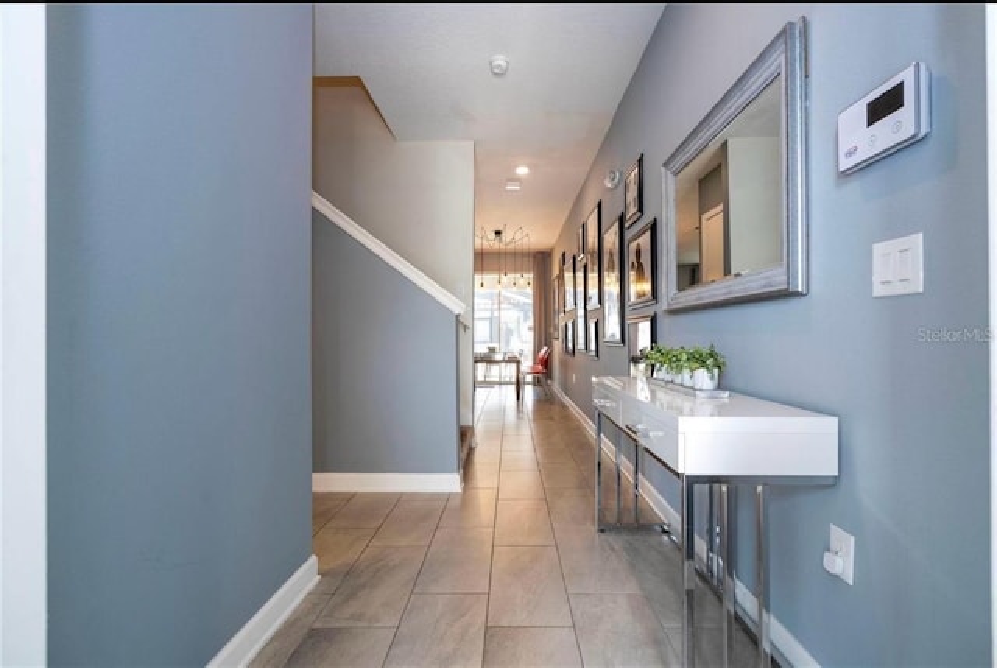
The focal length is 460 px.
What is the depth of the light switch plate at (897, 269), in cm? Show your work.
Edges: (897, 237), (897, 296)
Real size ≈ 12.7 cm
Apparent size = 296 - 237 = 59 px
Depth = focal length · real size / apparent size = 460 · 12.7 / 59 = 99.0 cm
